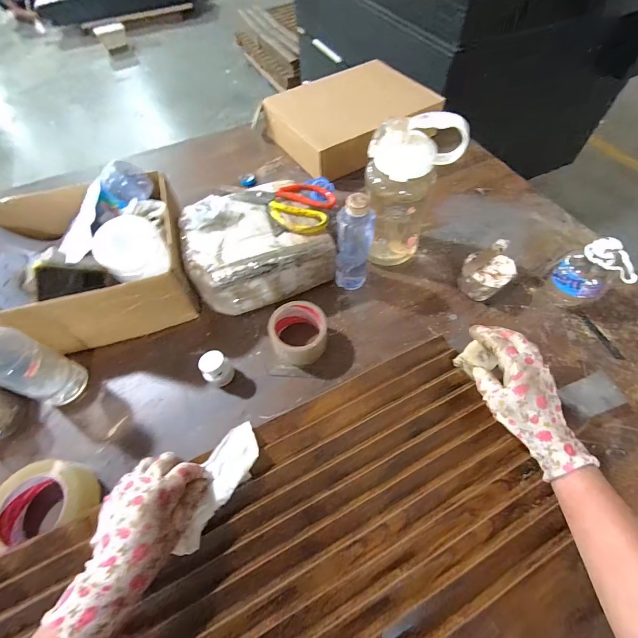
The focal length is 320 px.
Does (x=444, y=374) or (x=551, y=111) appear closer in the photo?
(x=444, y=374)

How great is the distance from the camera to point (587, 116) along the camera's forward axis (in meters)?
1.387

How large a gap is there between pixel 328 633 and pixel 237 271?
437 millimetres

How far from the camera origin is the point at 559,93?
1.344 m

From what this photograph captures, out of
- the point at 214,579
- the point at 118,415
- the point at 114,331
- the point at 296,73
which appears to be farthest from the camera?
the point at 296,73

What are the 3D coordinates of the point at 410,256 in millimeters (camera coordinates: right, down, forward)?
(178, -121, 616)

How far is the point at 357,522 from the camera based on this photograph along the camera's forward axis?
349 millimetres

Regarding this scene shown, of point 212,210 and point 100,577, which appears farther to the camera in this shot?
point 212,210

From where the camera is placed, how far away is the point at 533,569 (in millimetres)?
327

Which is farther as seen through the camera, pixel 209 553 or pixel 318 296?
pixel 318 296

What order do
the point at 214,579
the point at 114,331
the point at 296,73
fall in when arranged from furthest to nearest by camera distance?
the point at 296,73
the point at 114,331
the point at 214,579

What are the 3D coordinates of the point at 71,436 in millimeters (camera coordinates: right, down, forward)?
(-359, 171, 468)

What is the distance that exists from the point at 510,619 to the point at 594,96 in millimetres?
1872

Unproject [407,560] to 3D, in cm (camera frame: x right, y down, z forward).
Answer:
(9.2, 25.1, 33.0)

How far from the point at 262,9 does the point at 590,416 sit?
288.2cm

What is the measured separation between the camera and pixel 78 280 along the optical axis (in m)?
0.533

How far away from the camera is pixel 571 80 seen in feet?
4.277

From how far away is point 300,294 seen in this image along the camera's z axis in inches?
22.36

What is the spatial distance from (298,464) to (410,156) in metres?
0.439

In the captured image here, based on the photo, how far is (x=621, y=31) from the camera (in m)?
1.180

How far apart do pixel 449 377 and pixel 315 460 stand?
0.210 metres

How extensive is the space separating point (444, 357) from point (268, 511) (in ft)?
0.981

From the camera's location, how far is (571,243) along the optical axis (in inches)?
24.55
